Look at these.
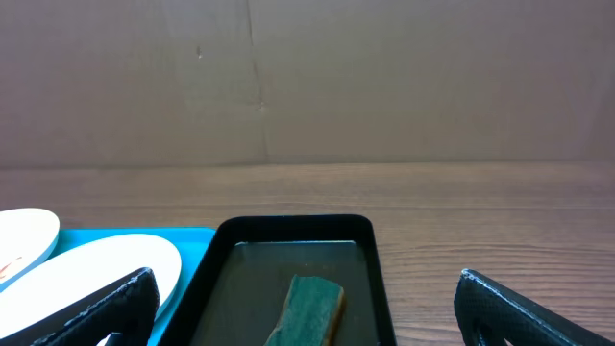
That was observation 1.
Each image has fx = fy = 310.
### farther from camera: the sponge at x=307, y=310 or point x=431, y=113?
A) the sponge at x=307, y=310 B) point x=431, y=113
B) point x=431, y=113

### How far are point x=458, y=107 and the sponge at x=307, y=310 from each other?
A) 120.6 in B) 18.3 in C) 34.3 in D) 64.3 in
B) 18.3 in

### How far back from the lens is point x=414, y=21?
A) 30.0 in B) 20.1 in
B) 20.1 in

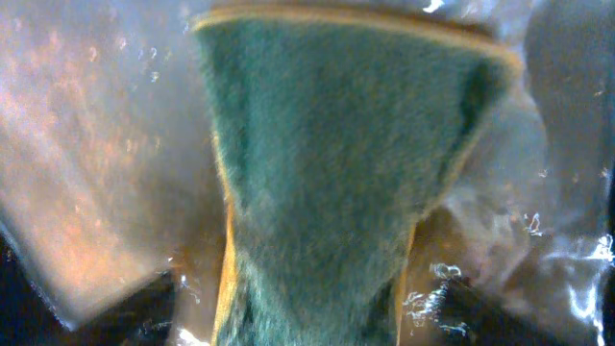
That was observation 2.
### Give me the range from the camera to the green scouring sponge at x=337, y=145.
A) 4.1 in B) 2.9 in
B) 2.9 in

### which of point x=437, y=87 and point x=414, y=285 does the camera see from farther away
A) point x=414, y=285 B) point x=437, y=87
A) point x=414, y=285

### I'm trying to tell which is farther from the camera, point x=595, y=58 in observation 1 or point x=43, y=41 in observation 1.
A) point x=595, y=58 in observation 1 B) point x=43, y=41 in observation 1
B) point x=43, y=41 in observation 1

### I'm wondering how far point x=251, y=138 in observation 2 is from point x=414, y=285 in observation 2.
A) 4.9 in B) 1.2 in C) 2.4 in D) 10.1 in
C) 2.4 in

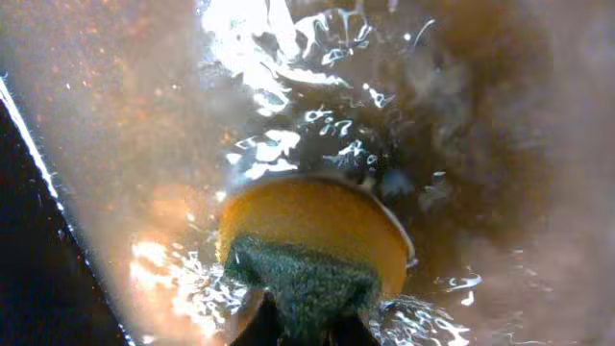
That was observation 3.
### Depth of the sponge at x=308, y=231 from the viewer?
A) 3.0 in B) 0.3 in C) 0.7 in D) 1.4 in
A) 3.0 in

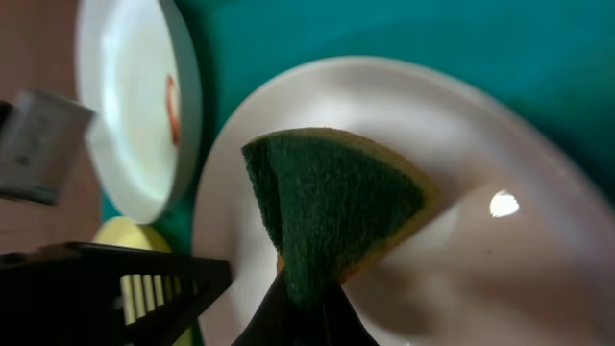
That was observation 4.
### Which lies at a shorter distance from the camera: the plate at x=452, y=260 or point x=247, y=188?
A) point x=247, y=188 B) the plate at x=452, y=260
B) the plate at x=452, y=260

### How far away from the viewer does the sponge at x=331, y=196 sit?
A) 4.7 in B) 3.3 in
B) 3.3 in

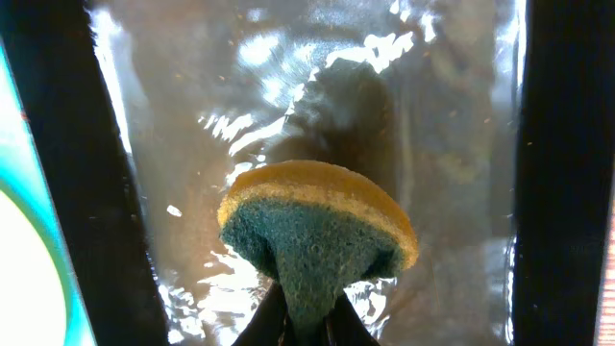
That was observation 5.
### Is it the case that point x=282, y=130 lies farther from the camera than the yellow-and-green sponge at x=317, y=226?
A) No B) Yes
B) Yes

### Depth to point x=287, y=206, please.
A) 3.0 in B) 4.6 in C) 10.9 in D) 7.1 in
A) 3.0 in

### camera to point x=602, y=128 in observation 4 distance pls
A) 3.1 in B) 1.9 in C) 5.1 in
A) 3.1 in

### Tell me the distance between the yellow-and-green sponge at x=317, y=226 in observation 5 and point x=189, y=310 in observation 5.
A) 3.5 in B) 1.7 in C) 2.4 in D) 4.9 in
D) 4.9 in

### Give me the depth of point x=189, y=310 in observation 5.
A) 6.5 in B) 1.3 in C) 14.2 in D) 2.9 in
A) 6.5 in

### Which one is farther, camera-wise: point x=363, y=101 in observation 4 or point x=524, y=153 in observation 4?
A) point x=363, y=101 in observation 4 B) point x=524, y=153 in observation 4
A) point x=363, y=101 in observation 4

